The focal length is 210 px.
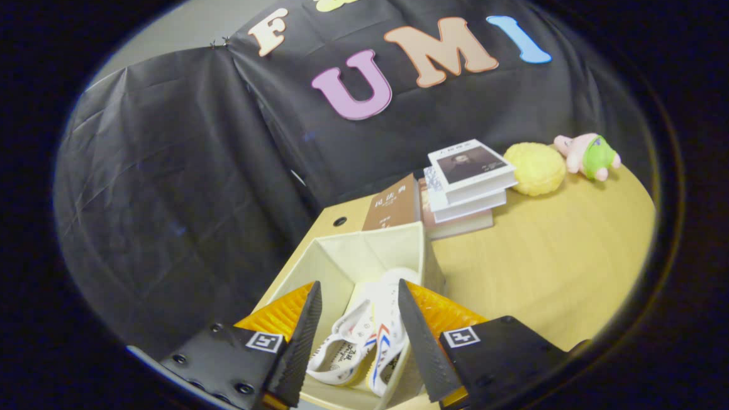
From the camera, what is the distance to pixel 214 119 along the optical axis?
0.68 m

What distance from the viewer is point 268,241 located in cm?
84.6

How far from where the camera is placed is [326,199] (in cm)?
112.4

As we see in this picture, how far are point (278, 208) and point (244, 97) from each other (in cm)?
69.4

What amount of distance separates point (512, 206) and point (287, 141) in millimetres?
1025

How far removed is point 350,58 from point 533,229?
927 mm

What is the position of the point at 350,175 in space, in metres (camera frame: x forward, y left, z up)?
(1.013, 0.068, 0.166)

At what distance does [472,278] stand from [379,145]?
2.410 feet

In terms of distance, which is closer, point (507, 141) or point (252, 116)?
point (507, 141)

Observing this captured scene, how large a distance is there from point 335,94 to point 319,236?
0.70 metres

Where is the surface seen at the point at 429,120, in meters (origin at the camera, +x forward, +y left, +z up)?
(0.738, -0.264, 0.390)

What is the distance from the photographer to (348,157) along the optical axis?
954mm

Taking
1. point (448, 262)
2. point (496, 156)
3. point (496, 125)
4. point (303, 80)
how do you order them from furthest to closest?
point (303, 80) → point (496, 125) → point (496, 156) → point (448, 262)

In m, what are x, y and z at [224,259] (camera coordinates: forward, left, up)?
(0.655, 0.551, -0.248)

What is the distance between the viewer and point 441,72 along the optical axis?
59.1 centimetres

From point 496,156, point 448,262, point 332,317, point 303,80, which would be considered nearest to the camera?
point 332,317

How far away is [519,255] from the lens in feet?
0.97

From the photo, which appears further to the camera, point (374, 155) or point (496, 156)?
point (374, 155)

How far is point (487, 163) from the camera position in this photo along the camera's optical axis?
41.5cm

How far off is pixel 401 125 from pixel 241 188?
2.447 feet

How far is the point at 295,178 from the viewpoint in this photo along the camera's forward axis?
106.3 centimetres

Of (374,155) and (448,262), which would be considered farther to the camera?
(374,155)

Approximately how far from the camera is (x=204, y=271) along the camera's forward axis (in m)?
0.57
